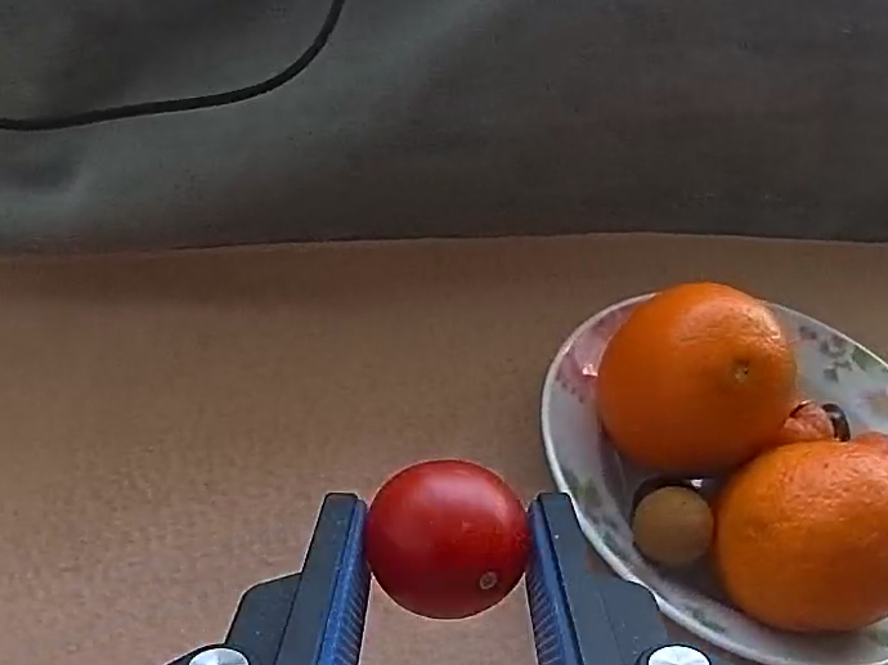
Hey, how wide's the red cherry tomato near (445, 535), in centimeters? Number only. 2.3
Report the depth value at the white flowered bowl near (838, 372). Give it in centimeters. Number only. 31.3
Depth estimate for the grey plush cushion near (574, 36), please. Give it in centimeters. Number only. 29.4
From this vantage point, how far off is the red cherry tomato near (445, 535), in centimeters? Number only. 10.6
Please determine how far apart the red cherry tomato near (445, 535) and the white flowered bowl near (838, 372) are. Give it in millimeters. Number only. 267
